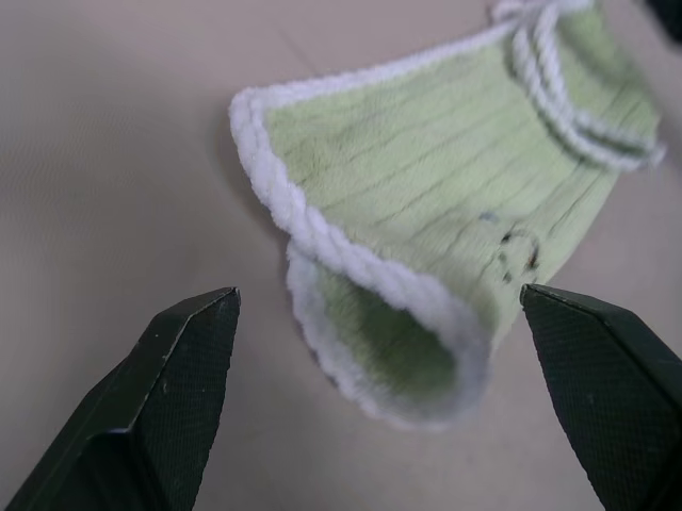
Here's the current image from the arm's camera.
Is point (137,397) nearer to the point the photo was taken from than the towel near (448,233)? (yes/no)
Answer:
yes
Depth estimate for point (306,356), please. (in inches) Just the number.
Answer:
4.8
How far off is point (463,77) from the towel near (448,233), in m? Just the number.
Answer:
0.099
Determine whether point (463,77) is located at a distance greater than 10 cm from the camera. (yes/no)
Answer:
yes
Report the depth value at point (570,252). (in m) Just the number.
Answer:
0.182
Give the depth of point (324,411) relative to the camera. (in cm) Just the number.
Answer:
11.8
